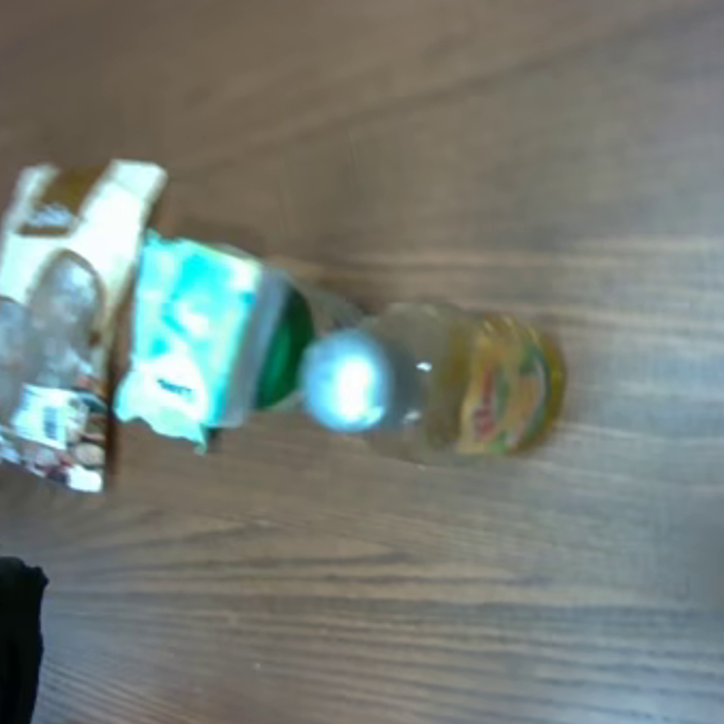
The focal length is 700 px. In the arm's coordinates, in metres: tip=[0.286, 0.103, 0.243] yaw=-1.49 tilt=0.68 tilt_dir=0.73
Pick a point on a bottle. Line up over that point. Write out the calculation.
Bottle: pixel (437, 381)
Spot straight below the gripper: (652, 470)
Offset right in the picture ~ -0.050 m
Offset up in the picture ~ 0.035 m
Picture right, in the arm's axes = (cos(yaw), sin(yaw)) = (cos(-1.49), sin(-1.49)) = (0.081, -0.997)
Picture up, in the arm's axes = (-sin(yaw), cos(yaw)) = (0.997, 0.081)
Move = offset right * picture right + offset up * picture up = -0.050 * (0.081, -0.997) + 0.035 * (0.997, 0.081) = (0.031, 0.053) m
Goal = tip + move = (0.286, 0.103) + (0.031, 0.053) = (0.317, 0.156) m
Length of the move = sqrt(0.031**2 + 0.053**2) = 0.061 m
Lined up already (within 0.02 m)? 0.061 >= 0.02, so no
